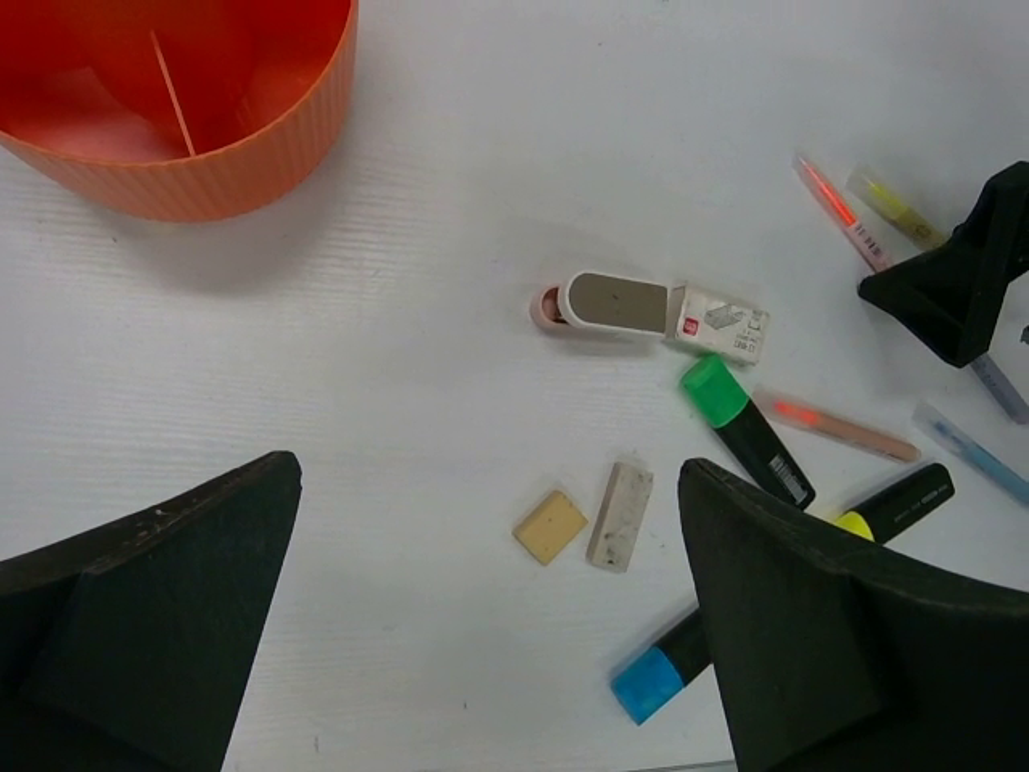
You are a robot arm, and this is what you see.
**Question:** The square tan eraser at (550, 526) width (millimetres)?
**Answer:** It's about 33 millimetres across.

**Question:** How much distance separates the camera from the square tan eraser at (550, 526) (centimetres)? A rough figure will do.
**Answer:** 31 centimetres, roughly.

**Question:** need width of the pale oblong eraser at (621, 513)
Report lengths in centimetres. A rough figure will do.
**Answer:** Around 2 centimetres across.

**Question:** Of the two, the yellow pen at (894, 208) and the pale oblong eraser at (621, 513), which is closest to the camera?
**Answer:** The nearer one is the pale oblong eraser.

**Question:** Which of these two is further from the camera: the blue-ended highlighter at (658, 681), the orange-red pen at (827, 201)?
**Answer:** the orange-red pen

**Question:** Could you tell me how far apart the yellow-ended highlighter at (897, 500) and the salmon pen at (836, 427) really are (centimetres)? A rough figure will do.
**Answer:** My estimate is 6 centimetres.

